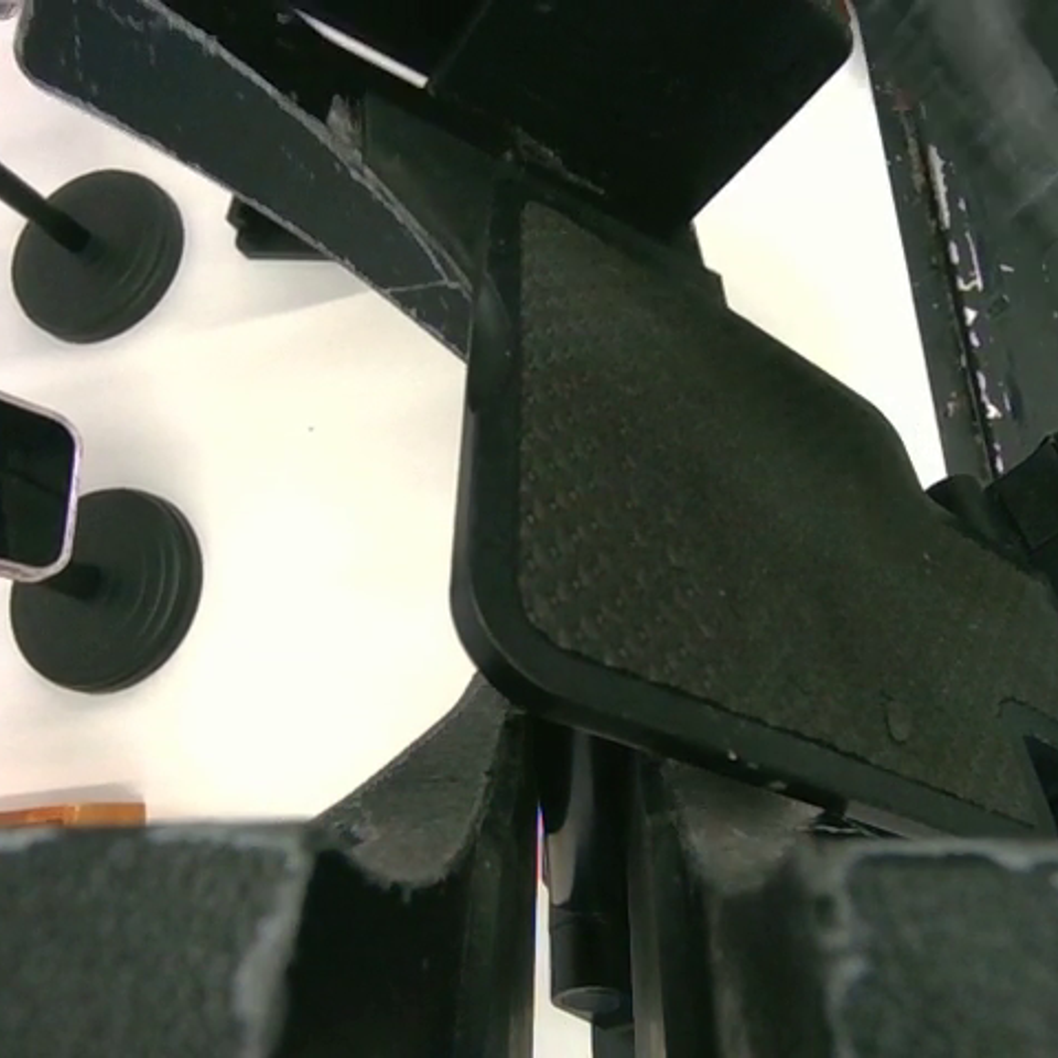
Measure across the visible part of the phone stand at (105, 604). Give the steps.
True span: about 11.0 cm
Endpoints: (49, 678), (178, 510)
Span in the image = sqrt((178 - 49)^2 + (678 - 510)^2) = 212 px
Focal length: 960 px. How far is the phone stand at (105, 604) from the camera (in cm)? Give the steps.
Distance from the camera = focal length * true span / span in the image = 960 * 11.0 / 212 = 49.8 cm
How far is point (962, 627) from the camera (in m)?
0.11
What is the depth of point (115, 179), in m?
0.58
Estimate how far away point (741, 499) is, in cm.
9.3
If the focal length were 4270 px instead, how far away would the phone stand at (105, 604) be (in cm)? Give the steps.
Distance from the camera = focal length * true span / span in the image = 4270 * 11.0 / 212 = 221.6 cm
